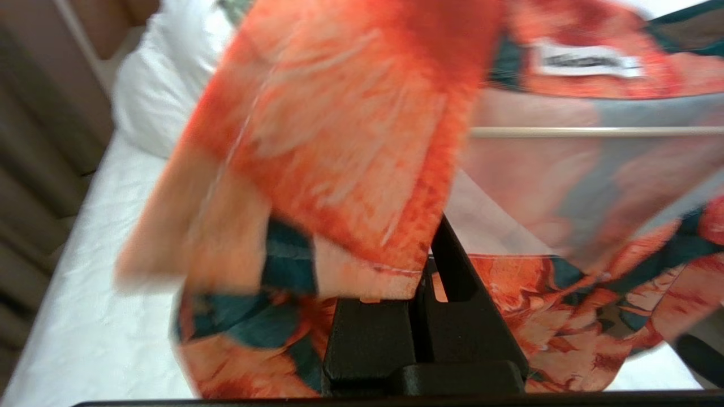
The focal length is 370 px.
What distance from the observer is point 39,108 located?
4.848 ft

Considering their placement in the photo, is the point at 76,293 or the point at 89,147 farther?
the point at 89,147

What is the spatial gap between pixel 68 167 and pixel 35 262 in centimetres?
45.0

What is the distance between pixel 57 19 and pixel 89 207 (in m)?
0.579

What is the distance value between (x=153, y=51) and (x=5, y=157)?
2.937ft

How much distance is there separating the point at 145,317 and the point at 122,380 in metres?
0.119

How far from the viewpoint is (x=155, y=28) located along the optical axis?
89.1cm

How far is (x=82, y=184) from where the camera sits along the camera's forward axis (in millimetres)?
1645

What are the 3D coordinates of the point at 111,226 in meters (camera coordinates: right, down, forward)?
(-0.606, 0.049, 0.880)

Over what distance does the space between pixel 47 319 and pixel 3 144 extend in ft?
3.301

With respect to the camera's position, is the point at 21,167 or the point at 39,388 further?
the point at 21,167

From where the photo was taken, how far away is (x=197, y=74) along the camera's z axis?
2.656 ft

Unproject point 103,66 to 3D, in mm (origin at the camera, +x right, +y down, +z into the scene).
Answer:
(-819, -445, 1149)

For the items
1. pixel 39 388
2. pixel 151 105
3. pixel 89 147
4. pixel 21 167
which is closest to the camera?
pixel 39 388

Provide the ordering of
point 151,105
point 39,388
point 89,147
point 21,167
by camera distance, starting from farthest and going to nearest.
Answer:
point 89,147 > point 21,167 > point 151,105 > point 39,388

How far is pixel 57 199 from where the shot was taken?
1494mm

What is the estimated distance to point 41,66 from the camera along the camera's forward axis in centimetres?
143.4

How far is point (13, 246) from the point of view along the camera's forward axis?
4.233 feet

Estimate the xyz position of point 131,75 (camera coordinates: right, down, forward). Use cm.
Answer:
(-60.6, -34.6, 95.6)

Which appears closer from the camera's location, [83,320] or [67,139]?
[83,320]

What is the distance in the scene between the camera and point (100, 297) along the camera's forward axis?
754 millimetres

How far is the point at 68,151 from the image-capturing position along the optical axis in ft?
5.237

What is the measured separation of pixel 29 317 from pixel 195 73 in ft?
3.786
